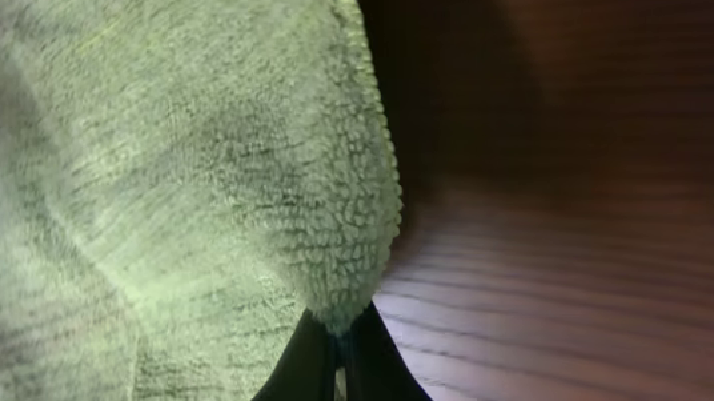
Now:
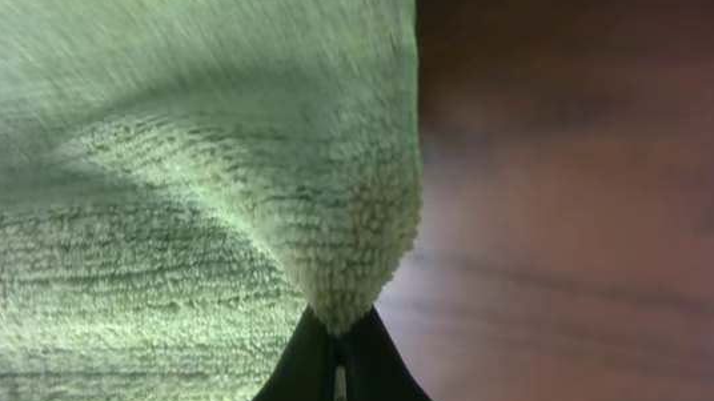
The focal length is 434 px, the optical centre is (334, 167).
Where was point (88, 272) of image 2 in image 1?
out of view
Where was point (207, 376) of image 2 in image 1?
out of view
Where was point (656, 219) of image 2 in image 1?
out of view
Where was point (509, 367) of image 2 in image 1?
out of view
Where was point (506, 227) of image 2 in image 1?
out of view
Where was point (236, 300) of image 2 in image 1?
out of view
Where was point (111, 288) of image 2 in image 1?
out of view
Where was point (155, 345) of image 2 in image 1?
out of view
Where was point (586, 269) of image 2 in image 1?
out of view
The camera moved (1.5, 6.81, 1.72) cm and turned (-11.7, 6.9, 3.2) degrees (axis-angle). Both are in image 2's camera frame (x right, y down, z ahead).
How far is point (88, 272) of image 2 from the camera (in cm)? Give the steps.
In image 1: out of view, so can't triangulate
Depth ≈ 16.2 cm
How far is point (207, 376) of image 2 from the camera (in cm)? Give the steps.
In image 1: out of view, so can't triangulate
Depth ≈ 15.4 cm
